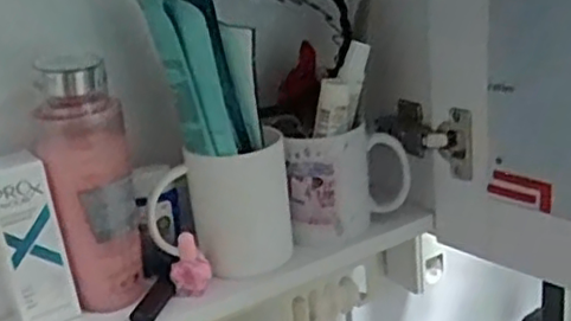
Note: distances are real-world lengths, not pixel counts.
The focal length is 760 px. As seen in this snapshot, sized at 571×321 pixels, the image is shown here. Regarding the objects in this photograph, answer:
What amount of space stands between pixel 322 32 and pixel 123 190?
0.799ft

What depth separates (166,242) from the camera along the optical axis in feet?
1.97

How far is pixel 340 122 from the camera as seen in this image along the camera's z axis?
620 mm

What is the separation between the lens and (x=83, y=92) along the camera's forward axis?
54.1 cm

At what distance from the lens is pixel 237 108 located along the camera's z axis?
0.57 m

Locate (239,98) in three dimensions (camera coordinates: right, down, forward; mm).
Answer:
(-34, -46, 568)

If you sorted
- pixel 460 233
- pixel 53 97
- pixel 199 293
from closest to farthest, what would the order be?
1. pixel 53 97
2. pixel 199 293
3. pixel 460 233

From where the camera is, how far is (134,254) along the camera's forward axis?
58.1 centimetres

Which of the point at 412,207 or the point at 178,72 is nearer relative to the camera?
the point at 178,72

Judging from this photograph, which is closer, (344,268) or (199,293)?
(199,293)

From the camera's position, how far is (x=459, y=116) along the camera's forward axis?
624mm

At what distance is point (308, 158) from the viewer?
2.040 feet

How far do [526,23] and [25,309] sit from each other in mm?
434

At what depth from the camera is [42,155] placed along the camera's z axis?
1.784 ft

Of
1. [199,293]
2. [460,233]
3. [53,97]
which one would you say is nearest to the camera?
[53,97]

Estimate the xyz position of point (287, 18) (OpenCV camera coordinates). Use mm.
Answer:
(2, -126, 675)

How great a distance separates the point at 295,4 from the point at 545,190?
0.858ft

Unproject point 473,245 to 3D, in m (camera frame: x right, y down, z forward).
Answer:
(0.160, 0.073, 0.647)

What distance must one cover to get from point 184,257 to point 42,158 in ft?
0.43

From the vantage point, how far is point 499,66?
0.65 meters

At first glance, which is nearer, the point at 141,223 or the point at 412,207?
the point at 141,223

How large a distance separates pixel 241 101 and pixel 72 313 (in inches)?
7.93

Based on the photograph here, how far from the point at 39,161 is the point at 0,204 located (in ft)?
0.13
